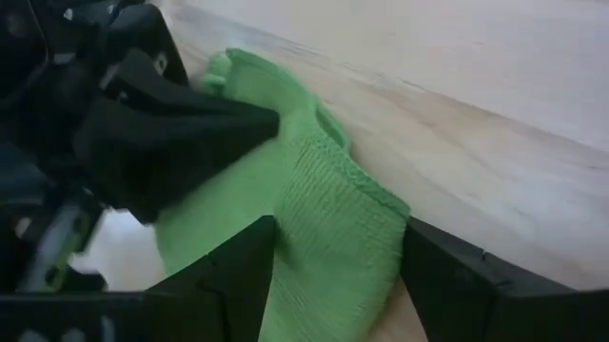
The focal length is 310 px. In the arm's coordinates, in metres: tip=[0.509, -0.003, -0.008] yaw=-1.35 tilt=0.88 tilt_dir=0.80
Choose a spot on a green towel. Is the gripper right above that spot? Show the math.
Green towel: pixel (299, 181)
Where the gripper would land: (335, 224)
Error right in the image: about -0.006 m
Error up in the image: about 0.013 m
Image right, in the arm's axes = (cos(yaw), sin(yaw)) = (cos(-1.35), sin(-1.35)) = (0.219, -0.976)
Image up, in the arm's axes = (-sin(yaw), cos(yaw)) = (0.976, 0.219)
Move = error right * image right + error up * image up = -0.006 * (0.219, -0.976) + 0.013 * (0.976, 0.219) = (0.011, 0.009) m
New position = tip + move = (0.509, -0.003) + (0.011, 0.009) = (0.520, 0.006) m
Distance to move = sqrt(0.011^2 + 0.009^2) = 0.014 m
Lined up (within 0.02 m)? 0.014 < 0.02, so yes
